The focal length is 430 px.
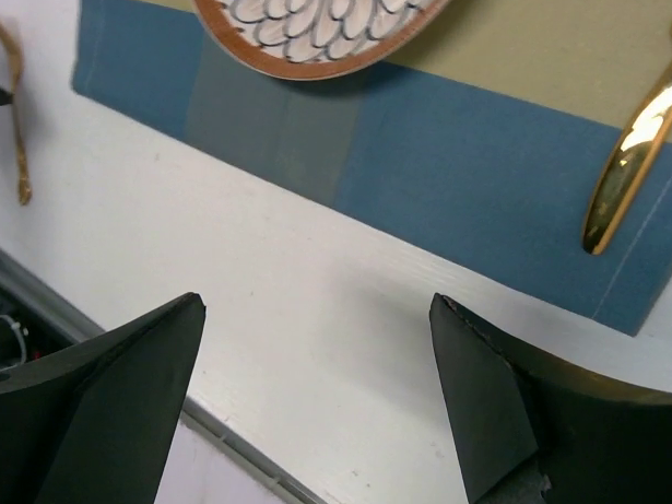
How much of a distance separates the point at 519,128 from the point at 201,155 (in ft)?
0.766

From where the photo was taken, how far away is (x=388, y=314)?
11.12 inches

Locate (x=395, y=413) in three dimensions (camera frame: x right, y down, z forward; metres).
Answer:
(0.041, 0.112, 0.294)

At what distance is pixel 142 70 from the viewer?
35.0 centimetres

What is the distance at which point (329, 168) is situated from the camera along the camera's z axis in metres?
0.283

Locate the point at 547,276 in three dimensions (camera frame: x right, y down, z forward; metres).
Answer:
(0.114, 0.013, 0.230)

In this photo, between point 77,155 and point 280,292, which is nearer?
point 280,292

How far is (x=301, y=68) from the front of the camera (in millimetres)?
247

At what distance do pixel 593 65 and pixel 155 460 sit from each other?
242mm

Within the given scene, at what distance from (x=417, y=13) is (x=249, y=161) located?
0.504 ft

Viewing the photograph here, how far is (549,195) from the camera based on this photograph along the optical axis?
8.77 inches

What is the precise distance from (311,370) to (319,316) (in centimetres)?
4.5

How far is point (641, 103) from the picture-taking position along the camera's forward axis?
19.7cm

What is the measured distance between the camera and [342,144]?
275 millimetres

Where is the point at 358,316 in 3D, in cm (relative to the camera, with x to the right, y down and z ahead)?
(1.6, 4.4, 29.4)

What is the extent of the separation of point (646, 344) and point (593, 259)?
50mm

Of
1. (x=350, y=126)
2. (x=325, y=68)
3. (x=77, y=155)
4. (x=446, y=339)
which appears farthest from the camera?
(x=77, y=155)

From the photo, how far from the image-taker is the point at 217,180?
33.5 centimetres

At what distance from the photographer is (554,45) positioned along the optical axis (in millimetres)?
210

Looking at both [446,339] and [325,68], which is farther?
[325,68]

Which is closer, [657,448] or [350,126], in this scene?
[657,448]

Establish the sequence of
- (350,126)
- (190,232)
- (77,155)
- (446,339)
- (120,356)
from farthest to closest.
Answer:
1. (77,155)
2. (190,232)
3. (350,126)
4. (446,339)
5. (120,356)

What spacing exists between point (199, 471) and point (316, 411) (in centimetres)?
16.8
